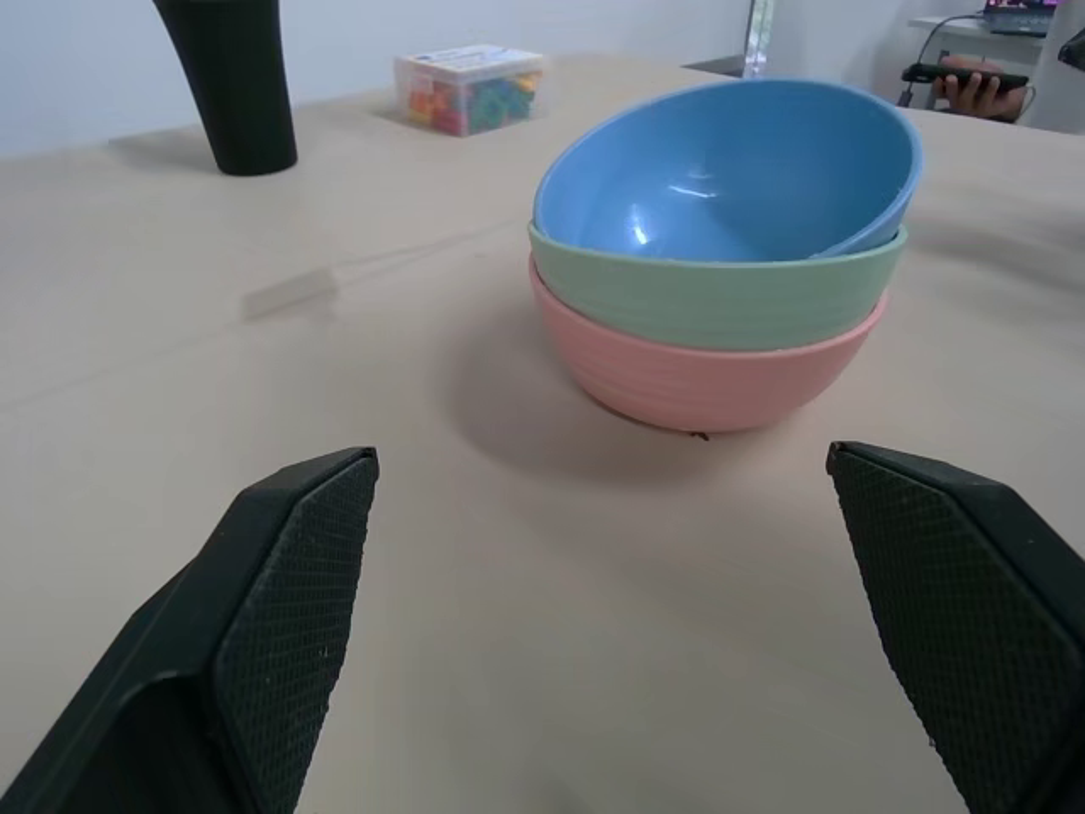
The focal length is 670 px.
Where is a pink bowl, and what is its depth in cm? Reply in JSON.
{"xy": [665, 385], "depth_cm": 21.5}
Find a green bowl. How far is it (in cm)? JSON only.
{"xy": [714, 306], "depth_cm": 19.1}
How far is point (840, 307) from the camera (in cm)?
19.6
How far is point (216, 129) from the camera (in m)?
0.498
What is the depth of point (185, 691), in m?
0.055
